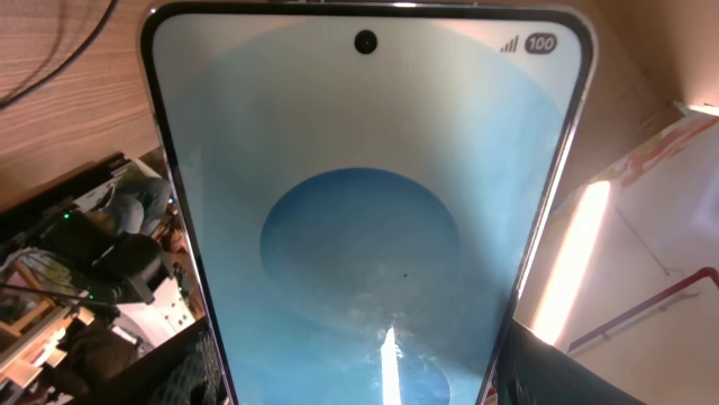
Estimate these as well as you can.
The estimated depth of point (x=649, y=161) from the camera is 244.3cm.
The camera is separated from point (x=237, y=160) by 6.6cm.
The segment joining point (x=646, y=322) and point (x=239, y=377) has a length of 261.2cm.
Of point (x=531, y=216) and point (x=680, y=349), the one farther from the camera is point (x=680, y=349).
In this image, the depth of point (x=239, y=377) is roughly 9.1cm.
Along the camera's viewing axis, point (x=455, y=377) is 8.9cm out.
